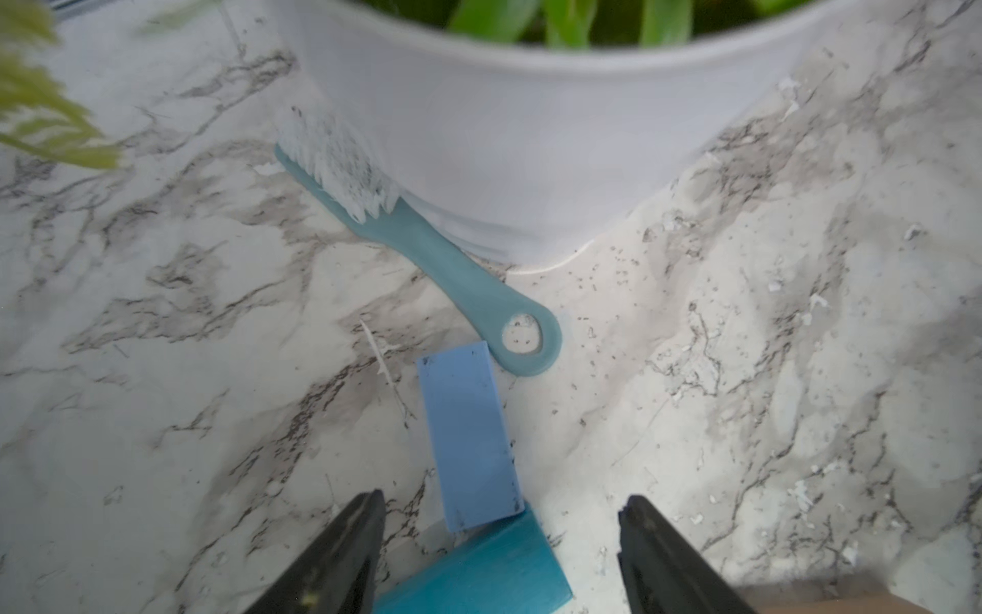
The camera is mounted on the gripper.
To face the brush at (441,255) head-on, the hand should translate 1.0 inches left and 1.6 inches up.
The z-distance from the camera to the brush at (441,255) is 6.1 inches.
